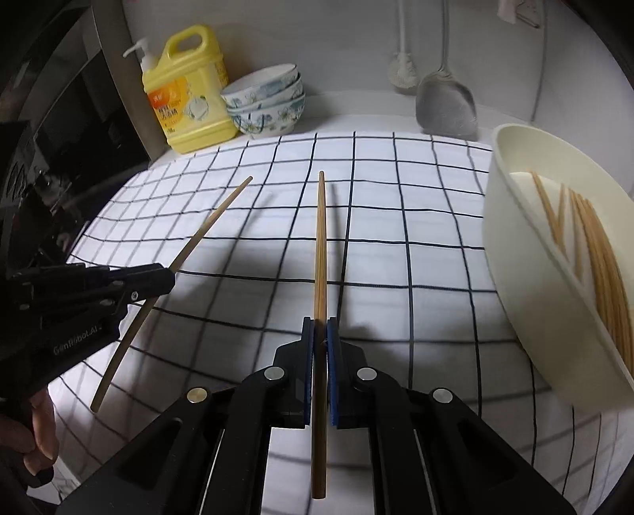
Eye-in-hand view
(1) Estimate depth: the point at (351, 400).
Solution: 7.0 cm
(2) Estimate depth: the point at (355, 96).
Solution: 32.3 cm
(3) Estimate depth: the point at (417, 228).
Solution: 18.7 cm
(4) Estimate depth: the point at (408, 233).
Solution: 18.5 cm
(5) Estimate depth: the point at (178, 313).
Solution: 16.8 cm
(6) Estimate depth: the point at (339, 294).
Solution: 16.2 cm
